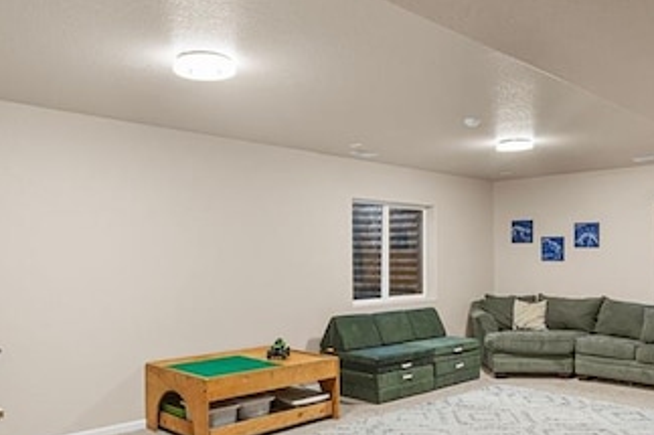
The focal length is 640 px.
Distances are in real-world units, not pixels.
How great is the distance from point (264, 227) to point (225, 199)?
1.65 feet

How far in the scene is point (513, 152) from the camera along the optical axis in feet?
21.2

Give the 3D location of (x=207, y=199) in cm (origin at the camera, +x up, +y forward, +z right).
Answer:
(15, 573, -104)

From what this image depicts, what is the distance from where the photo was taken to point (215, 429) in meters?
4.59

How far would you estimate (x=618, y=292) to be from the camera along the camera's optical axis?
24.7ft

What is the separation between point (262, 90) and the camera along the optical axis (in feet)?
14.0

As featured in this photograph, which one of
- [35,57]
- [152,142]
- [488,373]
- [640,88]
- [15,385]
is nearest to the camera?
[640,88]

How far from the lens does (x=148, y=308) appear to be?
531 cm

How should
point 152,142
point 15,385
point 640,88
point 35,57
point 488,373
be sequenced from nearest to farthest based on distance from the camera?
point 640,88 → point 35,57 → point 15,385 → point 152,142 → point 488,373

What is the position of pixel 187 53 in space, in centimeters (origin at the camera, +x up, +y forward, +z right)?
(86, 348, -73)

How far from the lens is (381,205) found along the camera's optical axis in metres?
7.56

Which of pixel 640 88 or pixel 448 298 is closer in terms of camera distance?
pixel 640 88

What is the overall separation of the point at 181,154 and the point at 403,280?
11.2 feet

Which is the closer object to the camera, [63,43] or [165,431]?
[63,43]

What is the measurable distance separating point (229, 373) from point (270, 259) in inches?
63.3

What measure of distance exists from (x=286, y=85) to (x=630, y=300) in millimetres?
5361

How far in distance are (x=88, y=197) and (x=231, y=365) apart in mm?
1713

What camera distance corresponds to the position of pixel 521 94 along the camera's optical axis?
4.22 meters

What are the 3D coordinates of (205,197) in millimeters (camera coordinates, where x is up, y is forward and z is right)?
(169, 5722, -1057)

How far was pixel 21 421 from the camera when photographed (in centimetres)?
457

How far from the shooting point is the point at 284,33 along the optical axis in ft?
10.5

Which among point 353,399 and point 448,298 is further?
point 448,298

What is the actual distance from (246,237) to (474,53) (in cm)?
317
